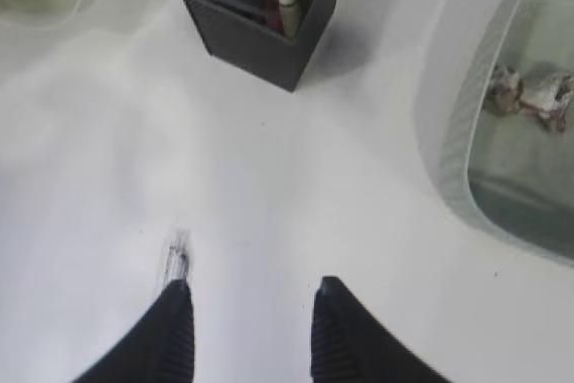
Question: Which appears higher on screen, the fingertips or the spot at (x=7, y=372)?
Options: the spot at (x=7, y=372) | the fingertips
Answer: the fingertips

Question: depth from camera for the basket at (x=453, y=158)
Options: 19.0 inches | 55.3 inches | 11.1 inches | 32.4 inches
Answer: 11.1 inches

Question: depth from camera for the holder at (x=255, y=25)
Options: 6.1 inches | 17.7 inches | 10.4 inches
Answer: 10.4 inches

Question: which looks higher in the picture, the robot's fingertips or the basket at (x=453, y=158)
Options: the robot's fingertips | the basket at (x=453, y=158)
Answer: the basket at (x=453, y=158)

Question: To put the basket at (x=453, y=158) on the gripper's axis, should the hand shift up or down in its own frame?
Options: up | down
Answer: down

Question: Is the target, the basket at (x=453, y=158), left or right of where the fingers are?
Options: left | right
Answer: right

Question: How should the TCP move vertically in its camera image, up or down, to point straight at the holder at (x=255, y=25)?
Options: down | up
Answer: up

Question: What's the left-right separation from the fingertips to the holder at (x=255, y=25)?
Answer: 0.3 inches to the right

